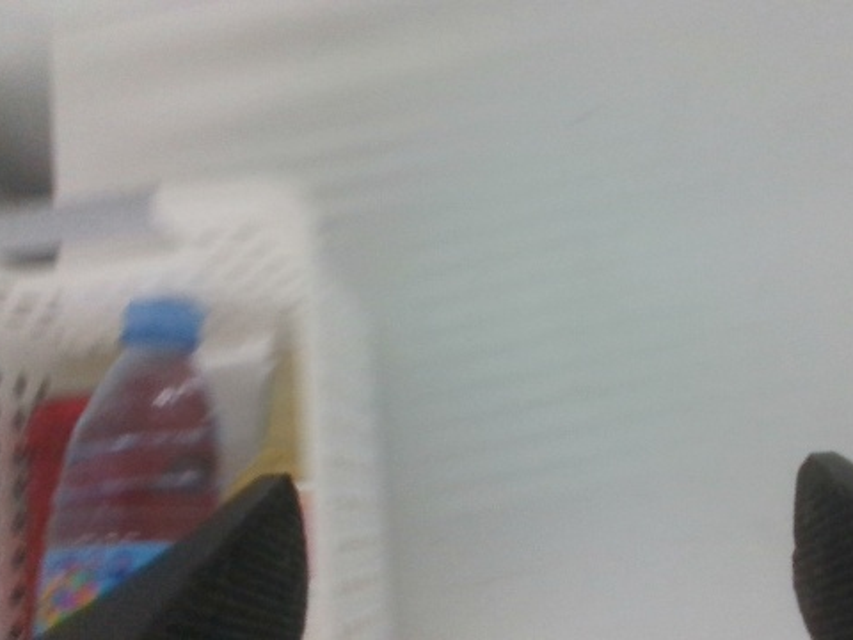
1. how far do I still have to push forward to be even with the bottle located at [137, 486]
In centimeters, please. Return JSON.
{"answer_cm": 17.7}
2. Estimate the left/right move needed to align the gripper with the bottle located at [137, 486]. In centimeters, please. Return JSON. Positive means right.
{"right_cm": -15.9}
